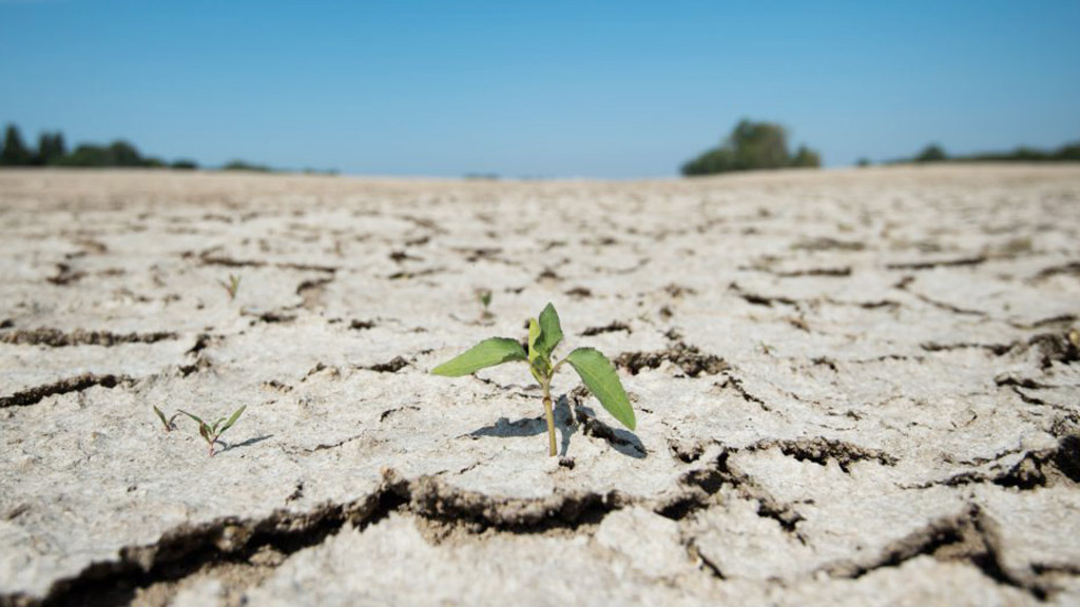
Question: At what distance from the camera does the small sprout located at (545, 369) appear (centimetres)?
Answer: 30.7 cm

Question: At what distance from the camera does the green leaf located at (482, 356) appear (centimetres)?
Answer: 28.8 cm

Question: At what distance from the camera does point (767, 512) appear (centimetres)?
Answer: 27.4 cm

Question: At what distance from the camera does point (308, 510) appear (centimetres)?
Answer: 26.5 cm

Question: At what distance from the camera does point (242, 515) appear (centimetres)?
Answer: 26.0 cm

Question: At what distance from the camera does point (452, 520) appear (centimetres)?
Answer: 27.0 cm

Question: Measure the straight-line distance from the small sprout located at (545, 369) to the green leaf located at (482, 356). [centimetres]
Answer: 3.3 cm

Question: Distance of point (308, 510) relative to point (452, 520) (centimetres)?
Answer: 5.2 cm

